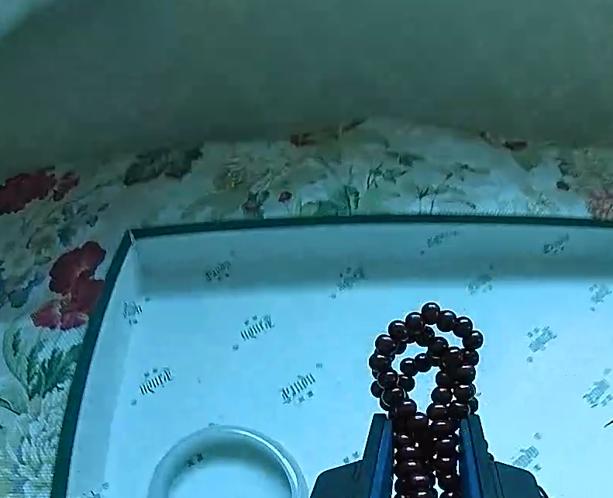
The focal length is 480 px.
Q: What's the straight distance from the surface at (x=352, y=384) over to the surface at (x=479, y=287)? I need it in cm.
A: Approximately 9.5 centimetres
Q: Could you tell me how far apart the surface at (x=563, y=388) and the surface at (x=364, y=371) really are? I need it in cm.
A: Approximately 10.0 centimetres
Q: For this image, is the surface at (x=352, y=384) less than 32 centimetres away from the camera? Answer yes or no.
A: Yes
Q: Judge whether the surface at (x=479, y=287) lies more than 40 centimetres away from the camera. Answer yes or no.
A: No
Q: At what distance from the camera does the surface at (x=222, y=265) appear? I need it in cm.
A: Approximately 26.9 centimetres
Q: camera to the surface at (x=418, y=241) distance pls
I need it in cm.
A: Approximately 26.0 centimetres
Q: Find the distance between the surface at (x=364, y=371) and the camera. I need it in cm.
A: Approximately 22.1 centimetres
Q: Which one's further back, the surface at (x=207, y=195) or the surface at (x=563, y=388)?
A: The surface at (x=207, y=195)
